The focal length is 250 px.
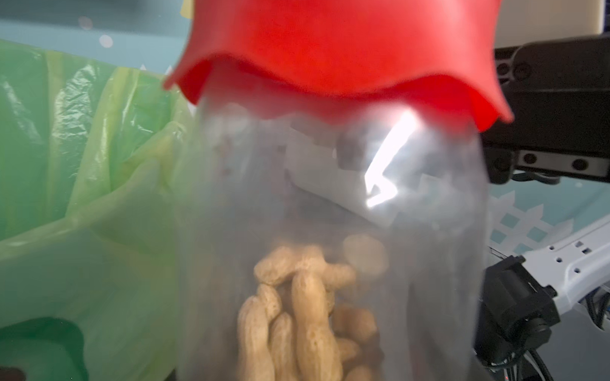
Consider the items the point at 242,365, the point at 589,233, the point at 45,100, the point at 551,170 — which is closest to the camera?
the point at 242,365

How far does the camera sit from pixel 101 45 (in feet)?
1.616

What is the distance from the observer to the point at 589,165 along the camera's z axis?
11.5cm

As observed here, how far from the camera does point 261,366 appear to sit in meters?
0.075

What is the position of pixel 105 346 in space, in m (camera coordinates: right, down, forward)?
(-0.086, 0.063, 0.122)

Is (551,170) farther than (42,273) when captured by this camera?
Yes

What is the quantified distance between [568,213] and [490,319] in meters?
0.399

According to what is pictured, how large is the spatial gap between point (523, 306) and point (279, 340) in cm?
38.7

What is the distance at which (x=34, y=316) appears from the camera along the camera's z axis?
0.090 m

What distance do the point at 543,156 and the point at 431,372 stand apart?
140mm

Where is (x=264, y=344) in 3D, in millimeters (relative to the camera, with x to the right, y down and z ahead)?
(-12, 43, 80)

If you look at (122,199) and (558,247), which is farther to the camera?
(558,247)

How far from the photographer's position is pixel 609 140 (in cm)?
10.5

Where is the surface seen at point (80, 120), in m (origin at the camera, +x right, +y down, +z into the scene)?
(-0.181, -0.054, 0.217)

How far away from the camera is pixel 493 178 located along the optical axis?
0.142 metres

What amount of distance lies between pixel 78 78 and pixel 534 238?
0.834 meters

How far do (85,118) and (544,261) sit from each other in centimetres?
52.3

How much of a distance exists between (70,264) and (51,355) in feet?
0.139

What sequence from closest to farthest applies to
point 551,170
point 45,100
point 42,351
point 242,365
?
point 242,365 < point 42,351 < point 551,170 < point 45,100

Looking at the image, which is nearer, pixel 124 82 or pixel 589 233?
pixel 124 82

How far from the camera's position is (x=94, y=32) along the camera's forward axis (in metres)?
0.477

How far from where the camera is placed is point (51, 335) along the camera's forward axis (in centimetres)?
10.1

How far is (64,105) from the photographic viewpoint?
213mm
